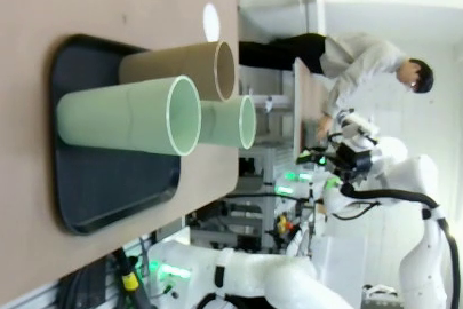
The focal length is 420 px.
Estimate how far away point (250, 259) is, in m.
1.026
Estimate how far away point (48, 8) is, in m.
0.447
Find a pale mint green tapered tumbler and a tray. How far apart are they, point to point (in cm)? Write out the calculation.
Pale mint green tapered tumbler: pixel (151, 116), depth: about 41.4 cm
Tray: pixel (103, 187), depth: about 59.2 cm
Difference in the image plane: about 10.2 cm
Depth difference = 59.2 - 41.4 = 17.8 cm
Straight-line distance = sqrt(difference in the image plane^2 + depth difference^2) = sqrt(10.2^2 + 17.8^2) = 20.5 cm
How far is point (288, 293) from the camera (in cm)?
94.4
